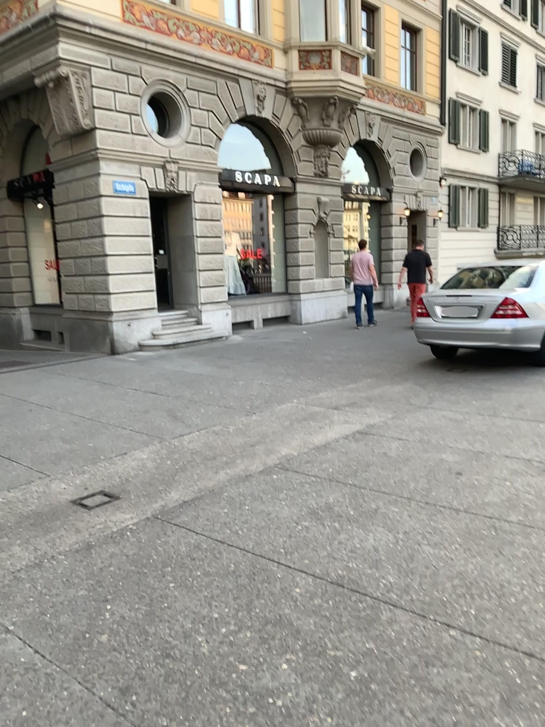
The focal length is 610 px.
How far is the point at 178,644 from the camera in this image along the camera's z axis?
241 centimetres

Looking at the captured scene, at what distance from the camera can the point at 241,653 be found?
2334 millimetres

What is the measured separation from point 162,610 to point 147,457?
2353 mm

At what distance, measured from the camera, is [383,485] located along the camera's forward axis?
402 cm

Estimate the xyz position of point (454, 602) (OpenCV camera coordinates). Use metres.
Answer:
(0.78, 1.03, 2.60)

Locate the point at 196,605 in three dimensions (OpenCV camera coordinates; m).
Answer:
(-0.35, 1.08, 2.69)

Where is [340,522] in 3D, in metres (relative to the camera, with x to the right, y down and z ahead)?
(0.39, 0.93, 3.49)

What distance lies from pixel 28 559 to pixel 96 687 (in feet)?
4.06

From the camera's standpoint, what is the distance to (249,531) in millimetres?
3438

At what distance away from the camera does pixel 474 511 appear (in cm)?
353

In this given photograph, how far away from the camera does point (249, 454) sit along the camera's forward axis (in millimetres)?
4855

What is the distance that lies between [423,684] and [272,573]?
0.98 metres

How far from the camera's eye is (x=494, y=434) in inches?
196

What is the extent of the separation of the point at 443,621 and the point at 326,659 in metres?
0.53

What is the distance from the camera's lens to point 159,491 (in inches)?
164

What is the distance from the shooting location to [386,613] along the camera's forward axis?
2547 mm
